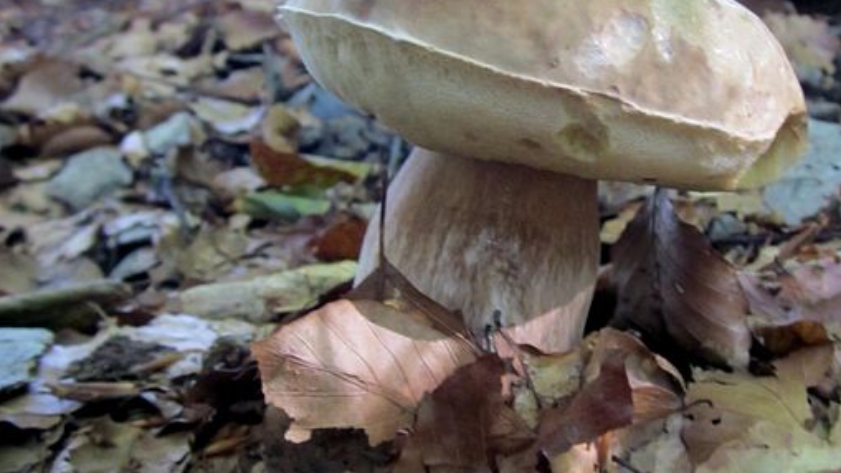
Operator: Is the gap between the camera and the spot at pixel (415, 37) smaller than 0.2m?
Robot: No
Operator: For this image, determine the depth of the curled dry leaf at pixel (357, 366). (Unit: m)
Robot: Approximately 0.301m
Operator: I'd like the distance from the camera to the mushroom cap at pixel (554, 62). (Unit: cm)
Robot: Approximately 27.1cm
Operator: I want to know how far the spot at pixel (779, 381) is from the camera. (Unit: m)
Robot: Approximately 0.340m
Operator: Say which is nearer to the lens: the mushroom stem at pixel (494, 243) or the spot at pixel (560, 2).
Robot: The spot at pixel (560, 2)
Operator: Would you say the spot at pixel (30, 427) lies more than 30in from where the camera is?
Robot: No
